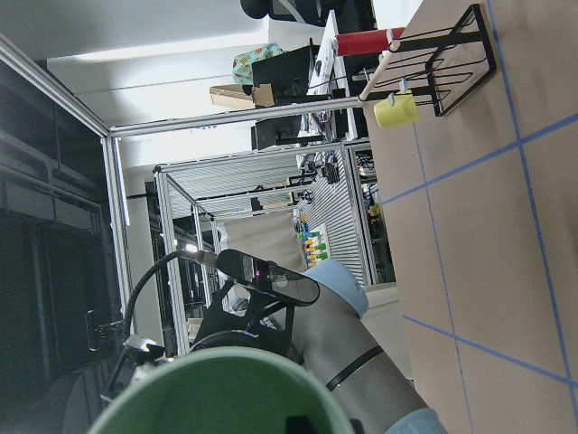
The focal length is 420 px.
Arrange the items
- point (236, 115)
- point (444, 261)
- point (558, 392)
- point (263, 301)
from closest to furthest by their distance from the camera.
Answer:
point (263, 301) < point (558, 392) < point (444, 261) < point (236, 115)

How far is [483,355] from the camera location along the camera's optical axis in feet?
3.072

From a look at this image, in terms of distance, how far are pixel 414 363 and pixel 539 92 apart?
1.054m

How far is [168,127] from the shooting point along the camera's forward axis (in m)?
1.552

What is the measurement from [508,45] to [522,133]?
5.80 inches

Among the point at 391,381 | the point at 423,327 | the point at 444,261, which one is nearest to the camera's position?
the point at 391,381

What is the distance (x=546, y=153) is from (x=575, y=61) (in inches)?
5.48

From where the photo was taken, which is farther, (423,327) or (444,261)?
(423,327)

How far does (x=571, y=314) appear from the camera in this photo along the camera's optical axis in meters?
0.644

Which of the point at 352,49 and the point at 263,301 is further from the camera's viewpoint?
the point at 352,49

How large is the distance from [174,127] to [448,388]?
1.253 metres

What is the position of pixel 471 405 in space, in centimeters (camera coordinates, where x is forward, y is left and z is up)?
(103.7, -45.6, -47.4)

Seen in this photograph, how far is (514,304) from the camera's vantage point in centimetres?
79.2

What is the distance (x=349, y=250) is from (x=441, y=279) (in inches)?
47.90

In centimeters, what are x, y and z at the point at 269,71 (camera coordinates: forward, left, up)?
(228.5, 10.8, 78.7)

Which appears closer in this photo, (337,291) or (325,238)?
(337,291)

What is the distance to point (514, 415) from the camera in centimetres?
84.9

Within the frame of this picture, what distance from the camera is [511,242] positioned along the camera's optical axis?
2.520 ft

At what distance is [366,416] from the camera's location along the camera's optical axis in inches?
15.14

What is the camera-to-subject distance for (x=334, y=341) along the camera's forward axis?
1.399ft

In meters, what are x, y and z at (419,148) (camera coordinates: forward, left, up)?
(1.107, -0.346, 0.177)

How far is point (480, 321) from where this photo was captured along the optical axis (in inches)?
36.49

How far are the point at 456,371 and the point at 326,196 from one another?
1.769 metres
